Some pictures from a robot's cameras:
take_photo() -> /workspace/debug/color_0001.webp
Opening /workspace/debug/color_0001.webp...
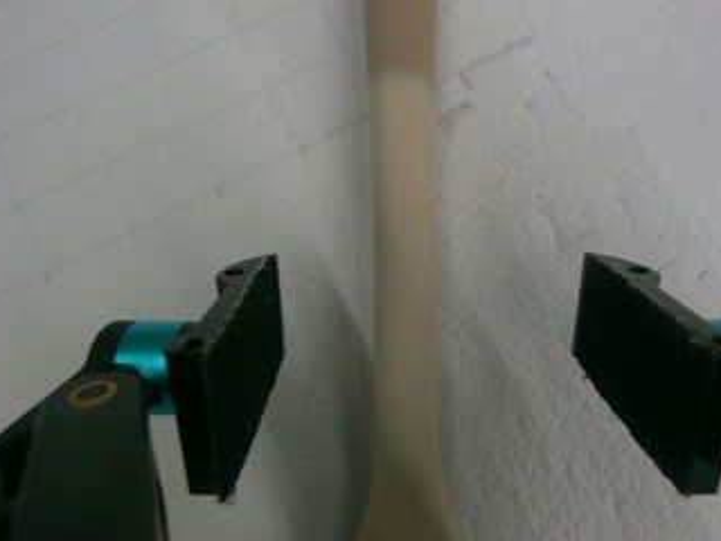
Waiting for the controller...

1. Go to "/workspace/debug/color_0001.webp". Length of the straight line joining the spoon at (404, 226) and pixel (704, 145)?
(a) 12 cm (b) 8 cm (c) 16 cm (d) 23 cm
(b) 8 cm
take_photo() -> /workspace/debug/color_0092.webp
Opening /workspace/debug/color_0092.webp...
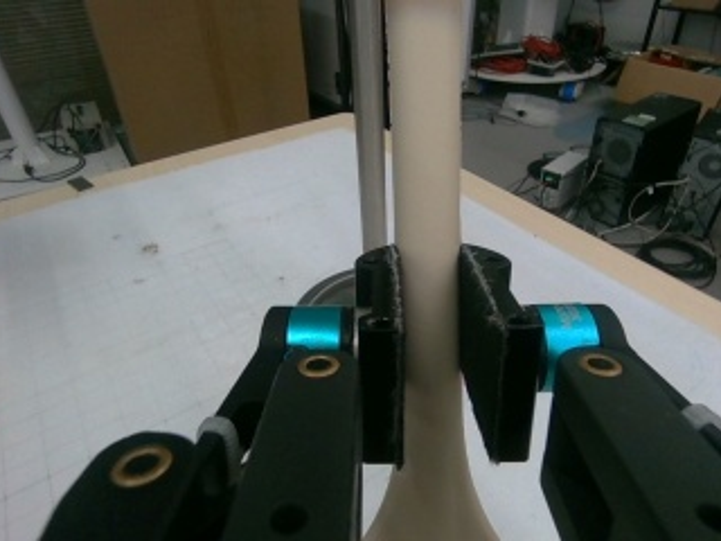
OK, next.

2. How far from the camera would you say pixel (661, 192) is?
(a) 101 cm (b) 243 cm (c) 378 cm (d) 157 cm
(d) 157 cm
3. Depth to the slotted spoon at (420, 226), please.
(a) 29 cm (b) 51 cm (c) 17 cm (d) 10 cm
(d) 10 cm
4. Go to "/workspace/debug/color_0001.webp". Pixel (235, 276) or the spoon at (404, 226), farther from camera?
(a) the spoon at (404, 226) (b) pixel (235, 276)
(a) the spoon at (404, 226)
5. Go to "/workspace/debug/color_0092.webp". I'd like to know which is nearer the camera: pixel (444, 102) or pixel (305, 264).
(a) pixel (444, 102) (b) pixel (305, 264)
(a) pixel (444, 102)
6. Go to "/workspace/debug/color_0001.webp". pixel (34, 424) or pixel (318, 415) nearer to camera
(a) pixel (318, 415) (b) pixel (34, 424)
(b) pixel (34, 424)
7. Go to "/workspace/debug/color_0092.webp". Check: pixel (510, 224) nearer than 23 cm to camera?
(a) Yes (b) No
(b) No
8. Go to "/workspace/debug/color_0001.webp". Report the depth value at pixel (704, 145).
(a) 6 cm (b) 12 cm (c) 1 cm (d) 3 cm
(b) 12 cm
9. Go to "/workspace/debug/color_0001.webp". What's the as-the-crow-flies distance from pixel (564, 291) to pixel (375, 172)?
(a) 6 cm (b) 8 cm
(a) 6 cm
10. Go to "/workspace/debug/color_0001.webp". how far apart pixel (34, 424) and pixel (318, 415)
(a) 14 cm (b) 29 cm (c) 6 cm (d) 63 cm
(c) 6 cm
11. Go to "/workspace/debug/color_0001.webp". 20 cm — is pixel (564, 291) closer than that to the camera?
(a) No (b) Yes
(b) Yes
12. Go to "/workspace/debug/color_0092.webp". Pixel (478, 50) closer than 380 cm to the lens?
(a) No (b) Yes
(b) Yes
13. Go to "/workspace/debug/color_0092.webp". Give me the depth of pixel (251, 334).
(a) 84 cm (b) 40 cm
(b) 40 cm
